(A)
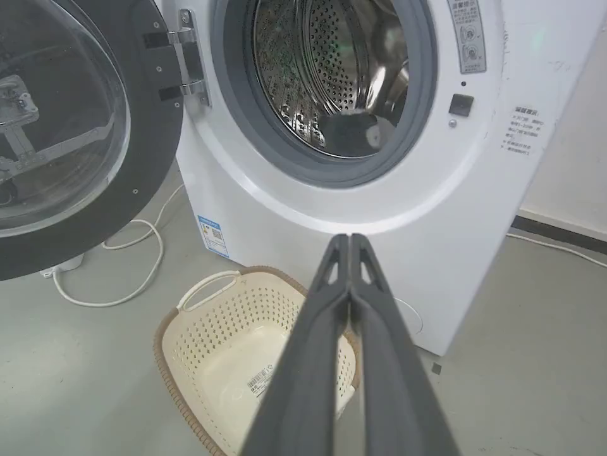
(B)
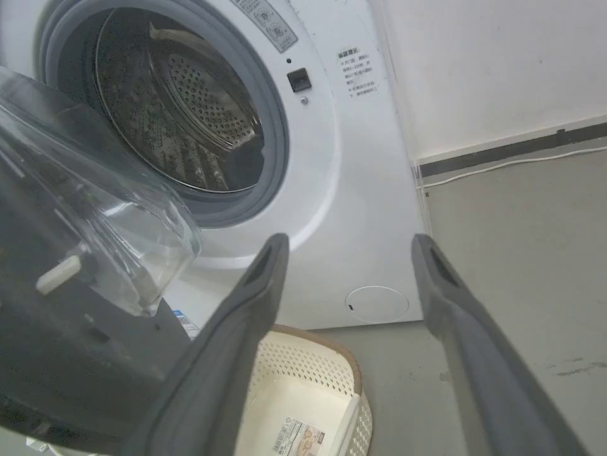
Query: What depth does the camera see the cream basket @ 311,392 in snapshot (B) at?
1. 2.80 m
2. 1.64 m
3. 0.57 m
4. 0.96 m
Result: 3.
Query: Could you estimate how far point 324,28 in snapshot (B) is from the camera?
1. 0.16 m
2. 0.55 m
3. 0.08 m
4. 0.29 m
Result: 4.
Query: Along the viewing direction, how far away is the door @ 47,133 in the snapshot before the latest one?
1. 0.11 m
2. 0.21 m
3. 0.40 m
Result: 3.
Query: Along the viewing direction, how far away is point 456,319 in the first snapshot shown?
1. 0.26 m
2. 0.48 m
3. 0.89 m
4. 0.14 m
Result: 2.
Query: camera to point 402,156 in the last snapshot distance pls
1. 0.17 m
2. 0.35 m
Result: 2.
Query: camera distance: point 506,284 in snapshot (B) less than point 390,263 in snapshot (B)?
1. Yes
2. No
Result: 2.
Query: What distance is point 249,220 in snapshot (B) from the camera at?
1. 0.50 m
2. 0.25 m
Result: 1.
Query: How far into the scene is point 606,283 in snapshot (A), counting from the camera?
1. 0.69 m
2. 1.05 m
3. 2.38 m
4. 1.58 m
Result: 1.
